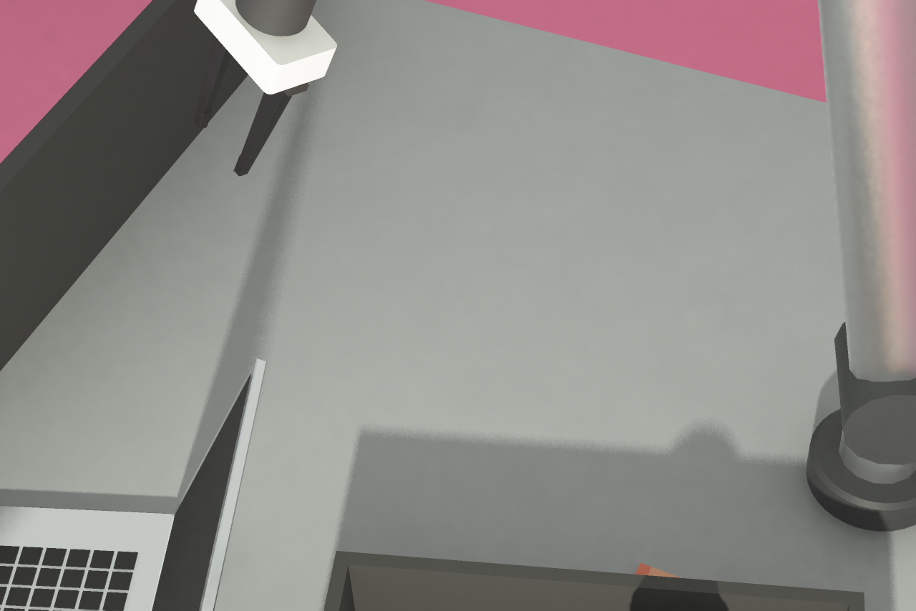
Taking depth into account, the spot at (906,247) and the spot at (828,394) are 0.31 m apart.
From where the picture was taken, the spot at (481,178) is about 1.69 m away.
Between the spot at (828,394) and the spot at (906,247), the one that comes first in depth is the spot at (906,247).
